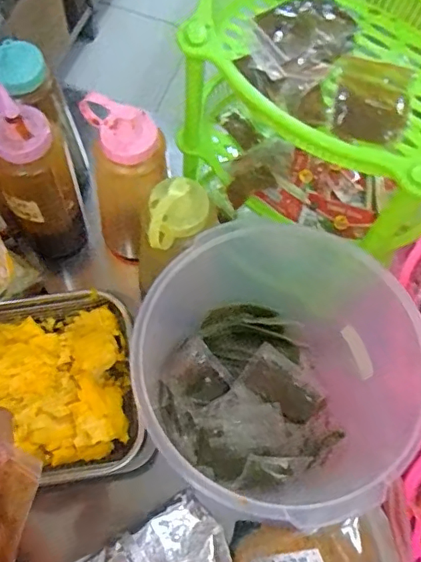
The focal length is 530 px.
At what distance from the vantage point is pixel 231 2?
530 mm

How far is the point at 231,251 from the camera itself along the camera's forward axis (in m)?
0.50

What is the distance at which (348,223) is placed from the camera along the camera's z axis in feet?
1.93

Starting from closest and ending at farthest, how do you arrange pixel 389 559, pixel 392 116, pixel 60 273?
pixel 389 559 < pixel 392 116 < pixel 60 273

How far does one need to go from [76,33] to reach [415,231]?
5.101ft

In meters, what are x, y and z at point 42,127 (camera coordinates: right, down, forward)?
(-0.168, -0.153, 0.534)

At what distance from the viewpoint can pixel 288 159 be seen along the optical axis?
1.947ft

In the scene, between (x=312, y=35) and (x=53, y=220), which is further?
(x=53, y=220)

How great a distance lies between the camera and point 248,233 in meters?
0.49

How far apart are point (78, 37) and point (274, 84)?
156.1 cm

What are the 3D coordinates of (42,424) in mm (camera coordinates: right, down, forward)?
(-180, 154, 552)

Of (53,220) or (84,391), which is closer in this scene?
(84,391)

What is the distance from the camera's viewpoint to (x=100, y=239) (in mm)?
749

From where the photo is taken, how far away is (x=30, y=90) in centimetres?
57.6

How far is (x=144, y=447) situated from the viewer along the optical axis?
552 mm

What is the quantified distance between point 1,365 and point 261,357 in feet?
0.97

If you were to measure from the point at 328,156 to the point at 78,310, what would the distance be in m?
0.34

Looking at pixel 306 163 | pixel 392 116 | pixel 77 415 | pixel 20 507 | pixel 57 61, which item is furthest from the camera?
pixel 57 61

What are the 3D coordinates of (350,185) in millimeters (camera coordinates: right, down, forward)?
(152, -103, 605)

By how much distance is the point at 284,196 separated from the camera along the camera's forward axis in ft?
1.93

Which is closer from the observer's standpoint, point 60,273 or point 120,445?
point 120,445

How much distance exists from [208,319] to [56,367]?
186 mm

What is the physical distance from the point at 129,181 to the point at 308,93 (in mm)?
200
